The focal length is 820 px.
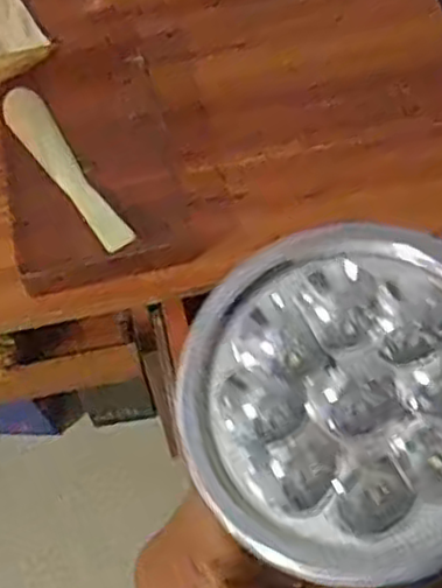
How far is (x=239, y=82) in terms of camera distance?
683 millimetres

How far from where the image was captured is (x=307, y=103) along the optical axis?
2.221 feet

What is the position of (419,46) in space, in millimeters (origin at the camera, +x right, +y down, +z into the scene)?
(159, -200, 672)

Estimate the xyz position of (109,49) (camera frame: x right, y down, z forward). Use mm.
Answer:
(-95, -208, 686)

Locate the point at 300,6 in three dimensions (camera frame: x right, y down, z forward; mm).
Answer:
(66, -242, 690)

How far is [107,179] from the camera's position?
2.150 feet

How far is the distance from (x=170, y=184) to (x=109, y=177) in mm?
51

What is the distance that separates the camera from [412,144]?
664 millimetres

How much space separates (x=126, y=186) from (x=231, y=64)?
140 mm

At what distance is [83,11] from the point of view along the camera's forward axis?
0.70 metres

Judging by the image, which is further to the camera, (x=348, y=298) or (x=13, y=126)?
(x=13, y=126)

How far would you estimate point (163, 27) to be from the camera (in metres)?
0.69

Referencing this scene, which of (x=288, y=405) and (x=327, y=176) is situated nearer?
(x=288, y=405)

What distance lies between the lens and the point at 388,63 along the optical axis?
673 millimetres

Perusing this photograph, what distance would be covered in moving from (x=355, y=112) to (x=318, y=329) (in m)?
0.52

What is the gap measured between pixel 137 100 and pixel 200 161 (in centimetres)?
7.6

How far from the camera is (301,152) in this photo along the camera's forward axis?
0.67m

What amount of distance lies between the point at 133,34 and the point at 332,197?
217 millimetres

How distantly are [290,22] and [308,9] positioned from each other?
0.02 m

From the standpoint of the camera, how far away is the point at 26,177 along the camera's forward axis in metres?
0.65

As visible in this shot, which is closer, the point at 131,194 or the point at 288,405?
the point at 288,405
